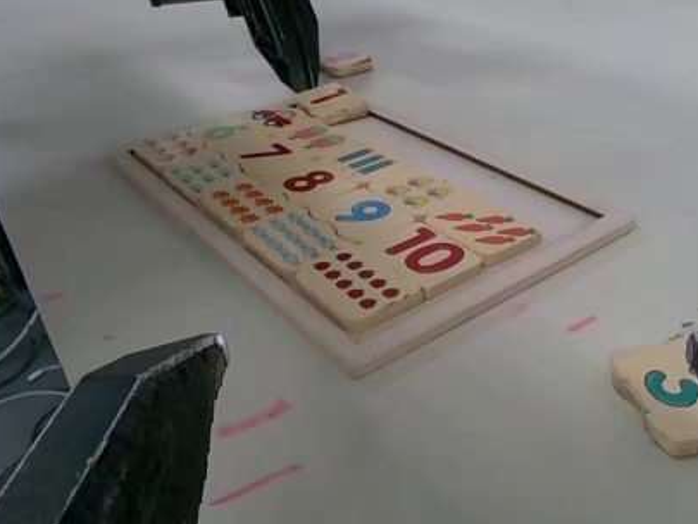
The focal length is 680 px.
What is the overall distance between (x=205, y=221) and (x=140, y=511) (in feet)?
0.672

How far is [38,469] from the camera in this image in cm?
6.3

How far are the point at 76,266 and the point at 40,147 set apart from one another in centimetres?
13.0

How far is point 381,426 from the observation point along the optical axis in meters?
0.171

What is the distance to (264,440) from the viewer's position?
17.1 centimetres

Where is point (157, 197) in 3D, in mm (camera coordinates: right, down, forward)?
(-80, -27, 289)

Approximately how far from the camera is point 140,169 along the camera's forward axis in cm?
31.5

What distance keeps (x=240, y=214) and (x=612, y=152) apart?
6.57 inches

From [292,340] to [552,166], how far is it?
0.152m

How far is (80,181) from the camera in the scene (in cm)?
31.3

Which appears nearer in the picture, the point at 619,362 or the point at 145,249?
the point at 619,362

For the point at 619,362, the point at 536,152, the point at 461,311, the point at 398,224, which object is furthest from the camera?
the point at 536,152

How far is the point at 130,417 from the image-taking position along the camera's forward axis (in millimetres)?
71

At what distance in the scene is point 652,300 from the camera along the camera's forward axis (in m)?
0.207

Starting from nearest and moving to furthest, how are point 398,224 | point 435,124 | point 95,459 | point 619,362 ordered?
1. point 95,459
2. point 619,362
3. point 398,224
4. point 435,124

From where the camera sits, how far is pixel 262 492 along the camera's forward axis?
0.157 meters

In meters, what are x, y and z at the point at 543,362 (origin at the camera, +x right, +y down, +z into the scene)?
(0.055, 0.029, 0.187)

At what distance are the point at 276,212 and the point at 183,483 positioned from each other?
7.36 inches

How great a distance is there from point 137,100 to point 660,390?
32.9 centimetres

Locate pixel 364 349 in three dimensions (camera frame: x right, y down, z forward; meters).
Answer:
(0.005, 0.025, 0.195)

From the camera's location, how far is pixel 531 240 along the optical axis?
236 millimetres

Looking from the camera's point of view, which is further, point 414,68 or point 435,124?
point 414,68

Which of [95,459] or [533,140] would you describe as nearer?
[95,459]
